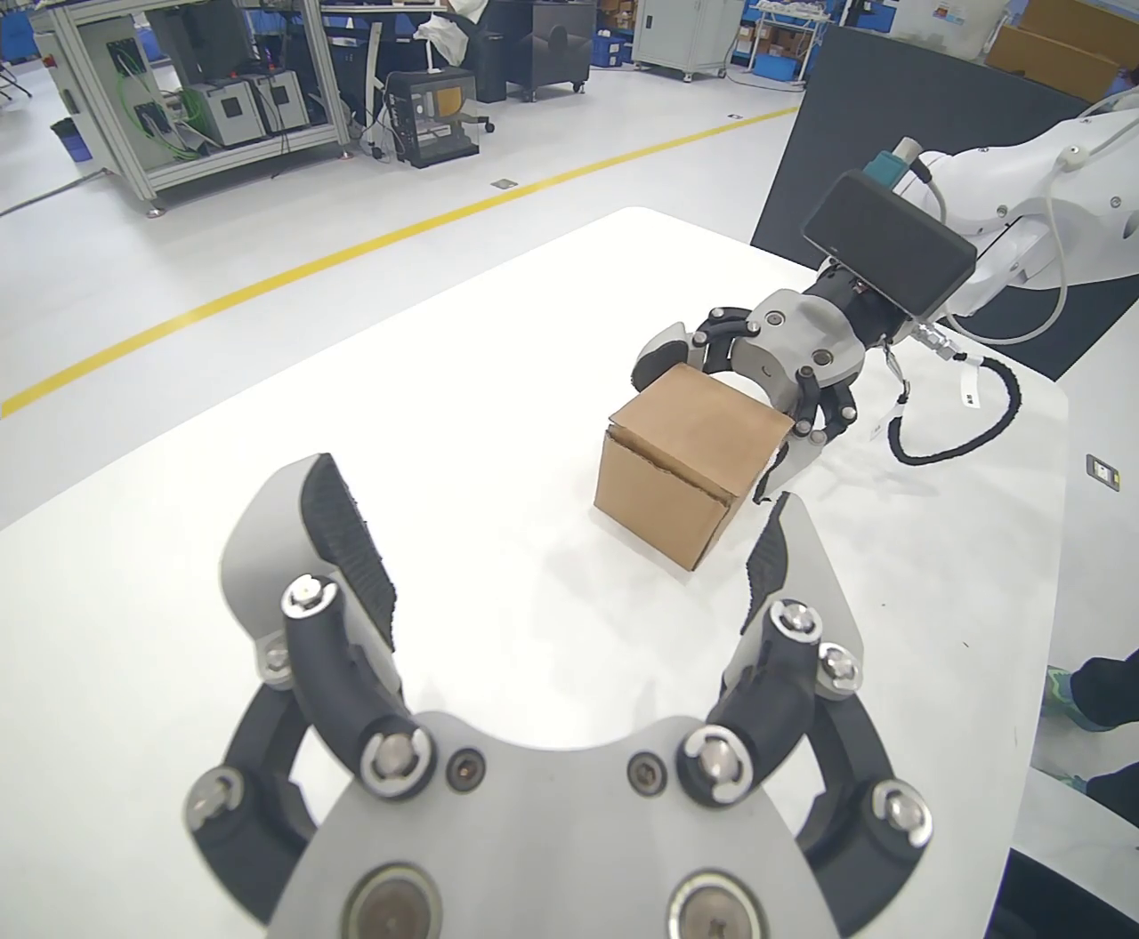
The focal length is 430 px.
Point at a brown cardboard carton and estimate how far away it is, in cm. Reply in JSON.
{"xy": [686, 451], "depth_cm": 22.8}
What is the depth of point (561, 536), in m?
0.294
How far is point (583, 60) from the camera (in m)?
3.642
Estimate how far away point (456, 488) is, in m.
0.315
